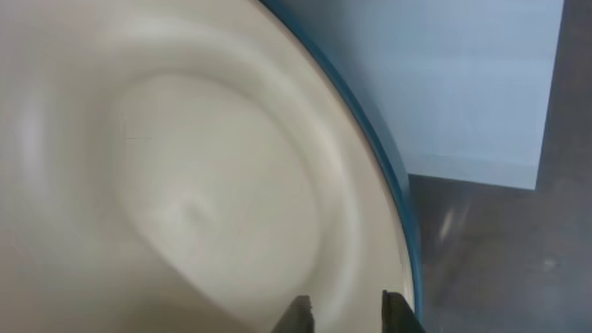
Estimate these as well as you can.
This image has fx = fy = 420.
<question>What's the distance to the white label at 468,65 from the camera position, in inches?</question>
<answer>5.0 inches</answer>
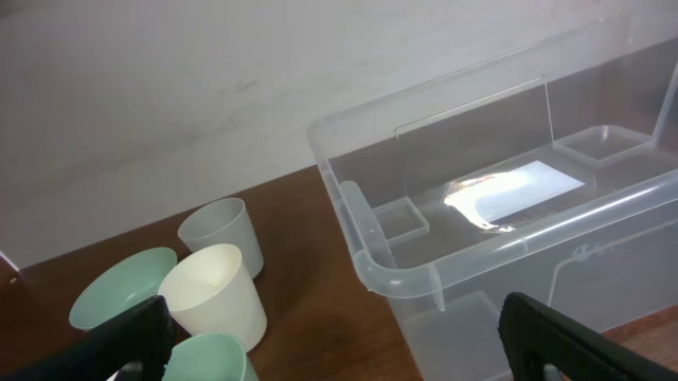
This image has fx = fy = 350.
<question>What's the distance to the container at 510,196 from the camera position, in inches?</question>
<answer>15.2 inches</answer>
